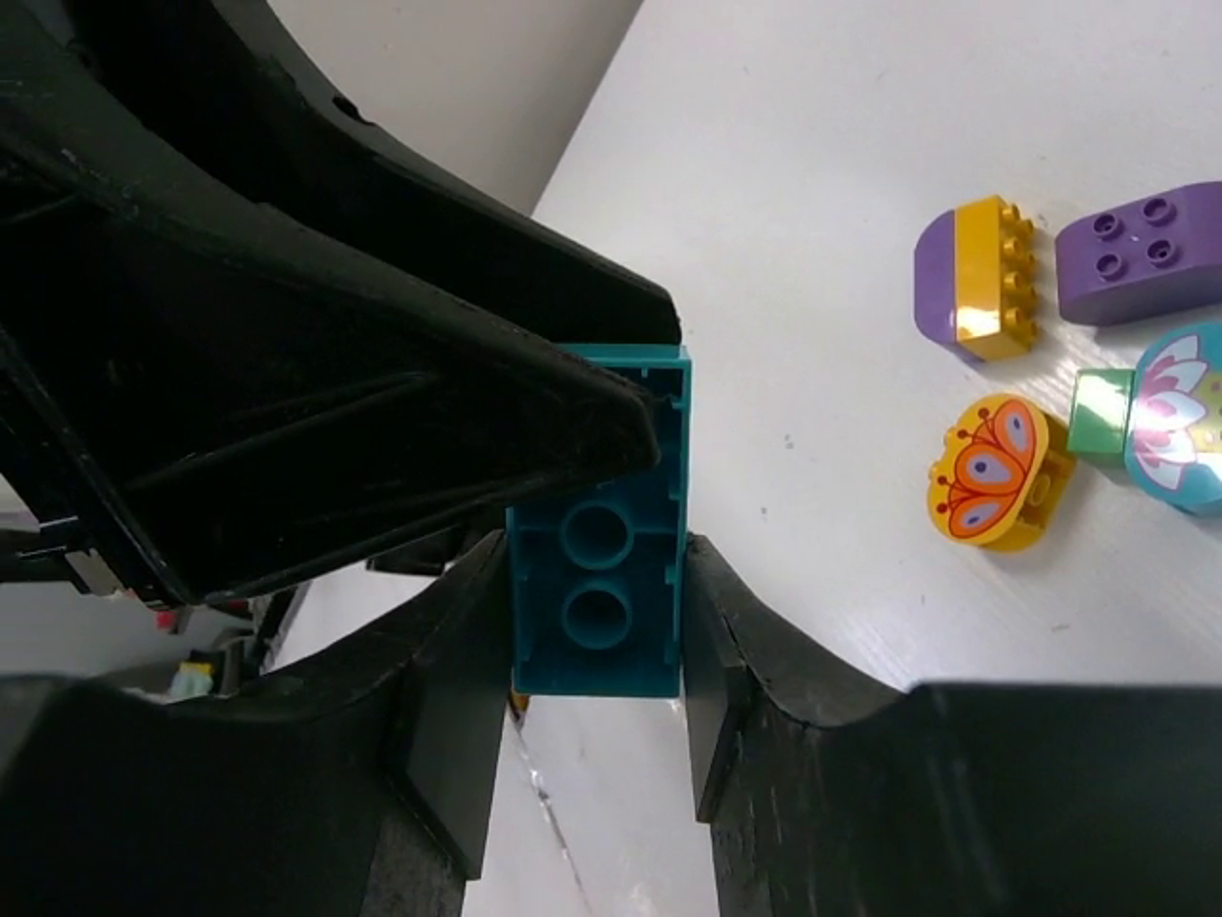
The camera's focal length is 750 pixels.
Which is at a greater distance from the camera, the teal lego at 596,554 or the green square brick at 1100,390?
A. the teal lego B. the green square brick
B. the green square brick
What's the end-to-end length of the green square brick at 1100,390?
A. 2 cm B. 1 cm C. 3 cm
C. 3 cm
